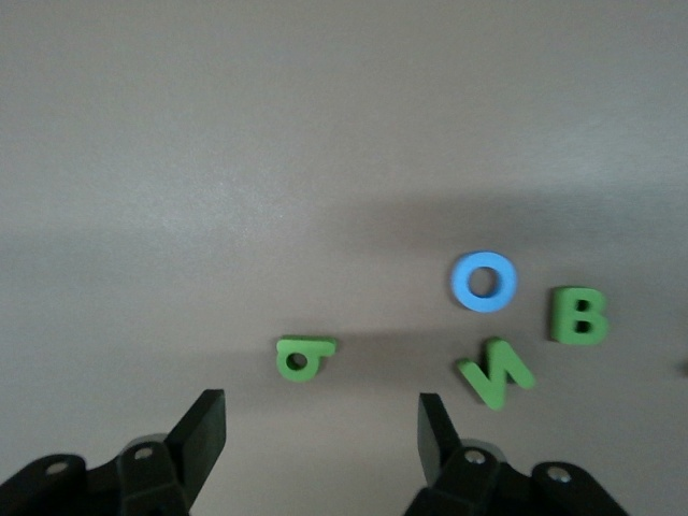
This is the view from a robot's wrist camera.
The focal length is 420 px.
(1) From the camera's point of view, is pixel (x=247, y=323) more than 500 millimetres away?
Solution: no
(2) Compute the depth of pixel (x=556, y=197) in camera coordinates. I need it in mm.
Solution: Depth: 223 millimetres.
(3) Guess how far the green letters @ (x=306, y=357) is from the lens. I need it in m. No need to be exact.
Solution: Somewhere near 0.23 metres.
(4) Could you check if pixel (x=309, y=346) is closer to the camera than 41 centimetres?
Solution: yes
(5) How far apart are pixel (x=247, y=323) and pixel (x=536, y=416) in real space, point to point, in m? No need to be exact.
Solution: It comes to 0.18 metres.
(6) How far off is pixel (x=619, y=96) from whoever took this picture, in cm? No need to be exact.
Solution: 22 centimetres, roughly.
